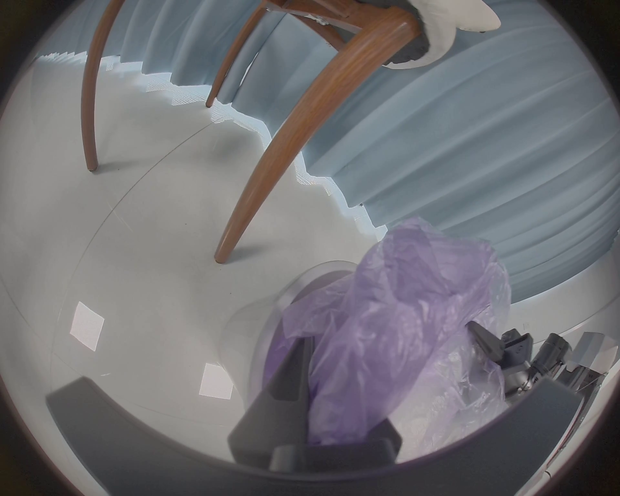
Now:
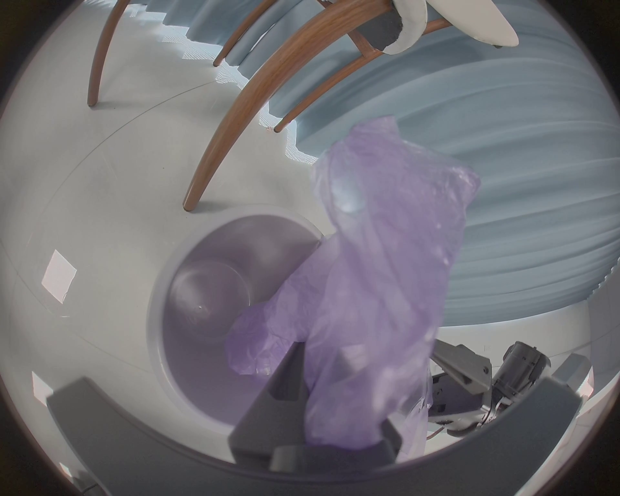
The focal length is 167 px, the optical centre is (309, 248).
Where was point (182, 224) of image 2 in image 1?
[218, 278]
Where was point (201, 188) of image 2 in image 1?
[233, 242]
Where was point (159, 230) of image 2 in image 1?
[196, 288]
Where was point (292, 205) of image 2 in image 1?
[316, 232]
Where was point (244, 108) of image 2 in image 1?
[276, 162]
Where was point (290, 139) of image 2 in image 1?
[299, 166]
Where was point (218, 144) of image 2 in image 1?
[250, 202]
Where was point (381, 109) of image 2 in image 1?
[383, 118]
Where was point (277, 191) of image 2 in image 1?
[299, 221]
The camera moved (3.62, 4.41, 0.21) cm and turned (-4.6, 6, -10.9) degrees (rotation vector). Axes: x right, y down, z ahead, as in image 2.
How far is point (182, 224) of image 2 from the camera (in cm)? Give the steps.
Same point in image 1: (218, 278)
Lens distortion: too large to triangulate
Depth by eye ≈ 28.5 cm
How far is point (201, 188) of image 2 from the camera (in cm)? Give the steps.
Same point in image 1: (233, 242)
Lens distortion: too large to triangulate
Depth by eye ≈ 23.4 cm
